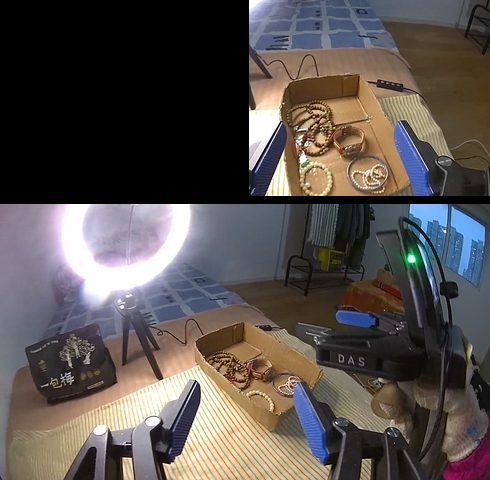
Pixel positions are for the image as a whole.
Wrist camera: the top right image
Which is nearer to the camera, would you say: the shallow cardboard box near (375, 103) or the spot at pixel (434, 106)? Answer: the shallow cardboard box near (375, 103)
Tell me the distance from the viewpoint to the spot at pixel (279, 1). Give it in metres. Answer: about 0.944 metres
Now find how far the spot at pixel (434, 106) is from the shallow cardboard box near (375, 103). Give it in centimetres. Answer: about 66.5 centimetres
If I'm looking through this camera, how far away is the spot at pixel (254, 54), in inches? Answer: about 15.5 inches
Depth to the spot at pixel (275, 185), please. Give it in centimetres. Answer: about 27.1 centimetres
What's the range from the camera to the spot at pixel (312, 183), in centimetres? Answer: about 28.5 centimetres
